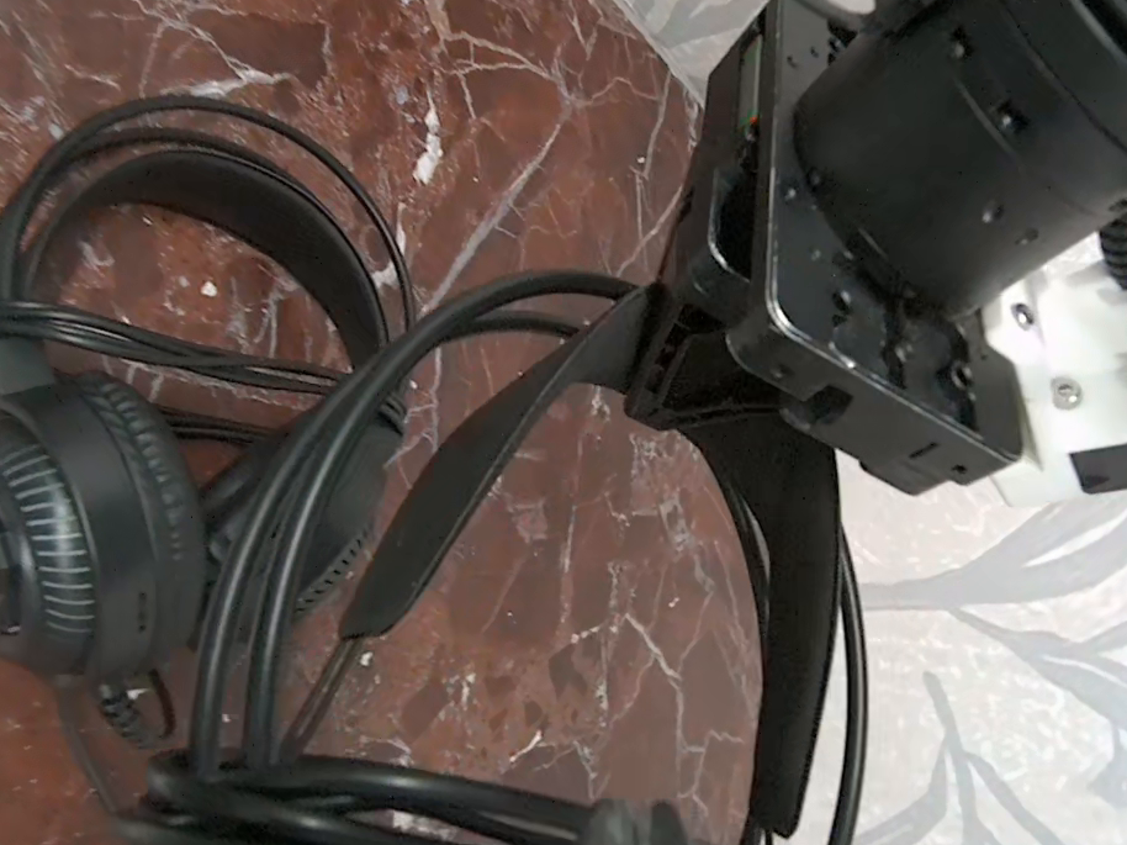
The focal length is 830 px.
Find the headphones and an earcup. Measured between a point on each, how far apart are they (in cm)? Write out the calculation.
Headphones: pixel (88, 535), depth ≈ 25.6 cm
Earcup: pixel (128, 418), depth ≈ 27.9 cm
Gap across the image ≈ 3.2 cm
Depth gap = 27.9 − 25.6 = 2.3 cm
Straight-line distance = √(gap across the image² + depth gap²) = √(3.2² + 2.3²) = 3.9 cm
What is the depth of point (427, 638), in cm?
46.3
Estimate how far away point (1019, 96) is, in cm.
14.1
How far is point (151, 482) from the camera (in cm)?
27.1
